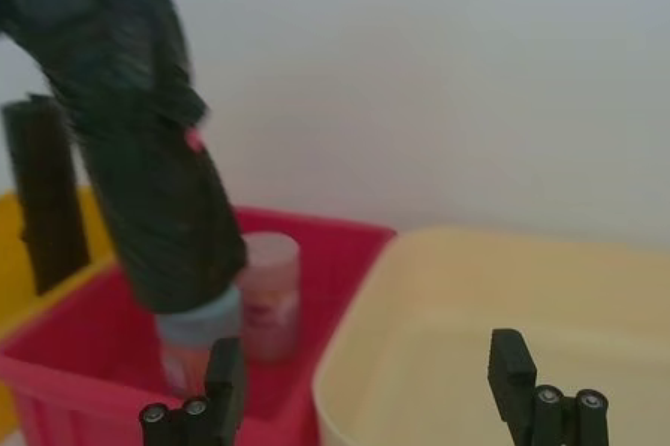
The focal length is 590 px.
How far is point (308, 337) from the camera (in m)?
0.443
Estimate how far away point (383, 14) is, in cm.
47.1
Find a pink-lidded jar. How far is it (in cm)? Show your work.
Pixel: (268, 282)
Endpoints: (268, 232), (268, 361)
Size in pixels = 361 - 232 = 129 px
Real size ≈ 9.0 cm
Depth = focal length · real size / size in pixels = 590 · 9.0 / 129 = 41.2 cm
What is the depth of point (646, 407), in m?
0.382
